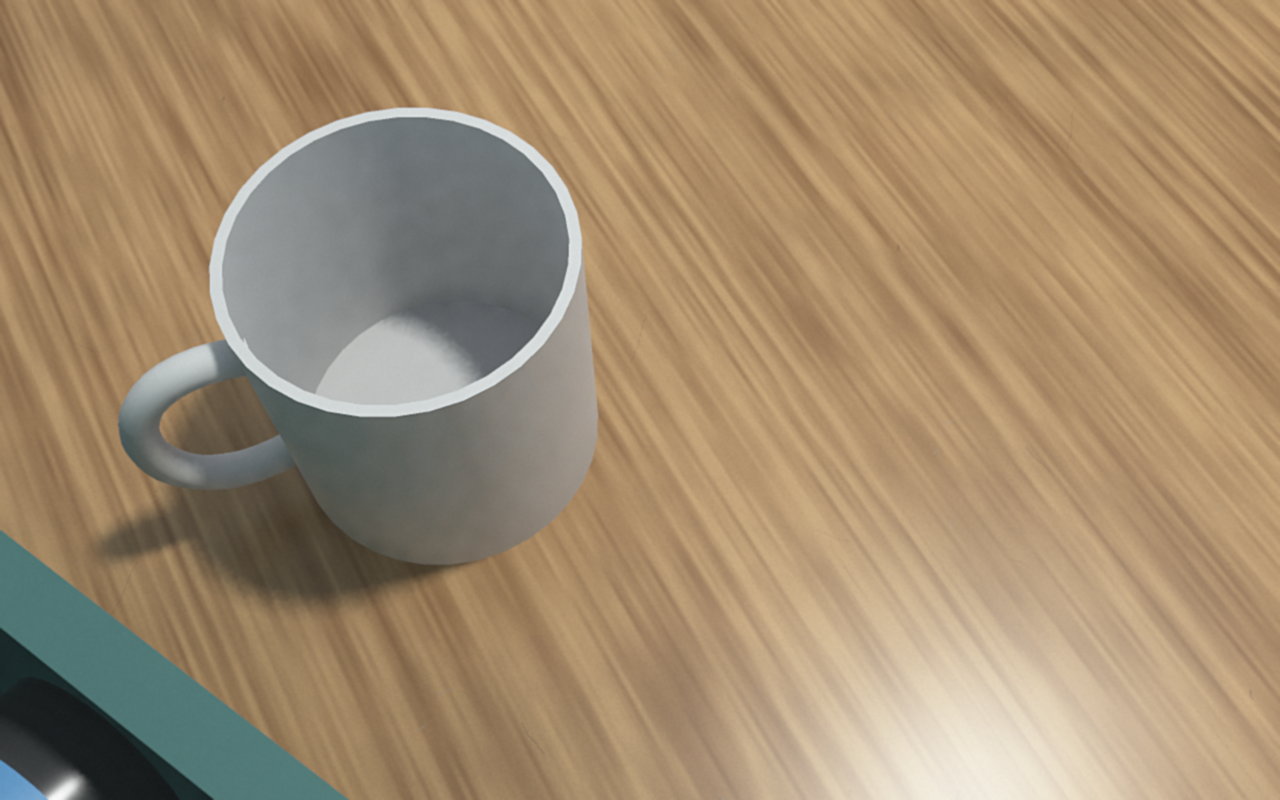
The range from the camera to the mug @ (395, 315) is 425 millimetres.
The distance from the camera to the surface at (174, 711) is 197 millimetres.
In this photo, of the surface at (417, 388) and the surface at (234, 211), the more distant one is the surface at (417, 388).
The distance between the lens and the surface at (502, 182) is 362 millimetres.
The picture puts the surface at (836, 35) at a depth of 483 millimetres.
